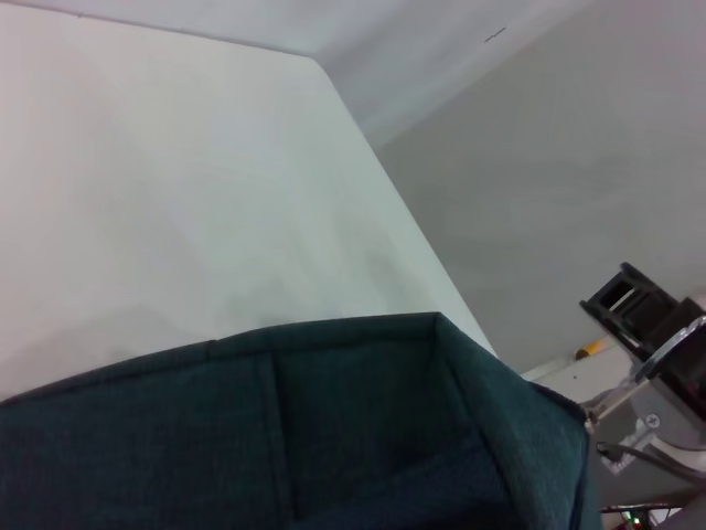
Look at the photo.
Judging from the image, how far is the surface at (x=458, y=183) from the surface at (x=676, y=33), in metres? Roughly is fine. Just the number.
0.5
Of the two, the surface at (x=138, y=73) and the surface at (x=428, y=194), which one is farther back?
surface at (x=428, y=194)
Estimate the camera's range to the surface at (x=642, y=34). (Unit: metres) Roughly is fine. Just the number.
1.2
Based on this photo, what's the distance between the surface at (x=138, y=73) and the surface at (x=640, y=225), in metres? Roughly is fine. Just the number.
1.2
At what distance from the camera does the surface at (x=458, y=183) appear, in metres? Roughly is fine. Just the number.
1.4
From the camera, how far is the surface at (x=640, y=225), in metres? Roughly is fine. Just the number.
1.4
